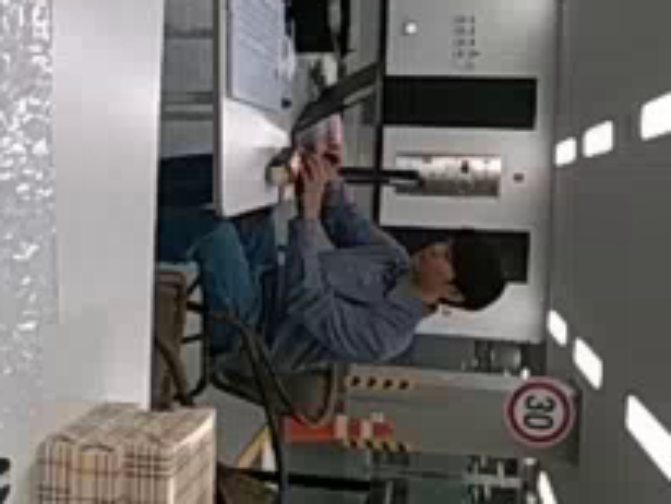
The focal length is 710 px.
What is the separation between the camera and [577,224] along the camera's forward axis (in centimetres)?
729.7

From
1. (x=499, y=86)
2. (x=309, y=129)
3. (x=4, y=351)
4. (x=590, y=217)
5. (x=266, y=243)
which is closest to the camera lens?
(x=4, y=351)

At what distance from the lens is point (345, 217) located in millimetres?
2167

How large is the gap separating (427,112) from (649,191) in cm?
426.9

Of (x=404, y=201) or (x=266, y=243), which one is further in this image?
(x=404, y=201)

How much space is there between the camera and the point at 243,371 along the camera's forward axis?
2.098 meters

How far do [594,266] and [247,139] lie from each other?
5951mm

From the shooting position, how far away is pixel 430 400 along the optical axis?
7.446 meters

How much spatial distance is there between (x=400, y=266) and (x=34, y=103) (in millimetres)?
1689

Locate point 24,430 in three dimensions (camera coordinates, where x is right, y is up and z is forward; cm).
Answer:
(-19.9, -11.4, 46.0)

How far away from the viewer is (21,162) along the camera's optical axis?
1.351 ft

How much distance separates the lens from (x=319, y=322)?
6.118 ft

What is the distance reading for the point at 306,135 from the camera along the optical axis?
180.1 centimetres

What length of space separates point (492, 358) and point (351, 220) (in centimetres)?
709.5

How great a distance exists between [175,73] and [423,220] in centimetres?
671.4

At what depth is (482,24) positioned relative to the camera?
28.526ft

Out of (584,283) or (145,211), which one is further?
(584,283)

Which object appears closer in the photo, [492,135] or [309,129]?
[309,129]

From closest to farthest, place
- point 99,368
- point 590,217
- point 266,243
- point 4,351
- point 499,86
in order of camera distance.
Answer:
point 4,351
point 99,368
point 266,243
point 590,217
point 499,86

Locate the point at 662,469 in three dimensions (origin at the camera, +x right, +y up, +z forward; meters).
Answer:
(2.170, -1.440, 4.748)

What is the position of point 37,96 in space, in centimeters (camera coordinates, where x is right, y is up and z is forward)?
(-17.6, 9.2, 41.7)

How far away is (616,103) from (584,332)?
2.235 m

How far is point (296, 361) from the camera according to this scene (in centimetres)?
202.8
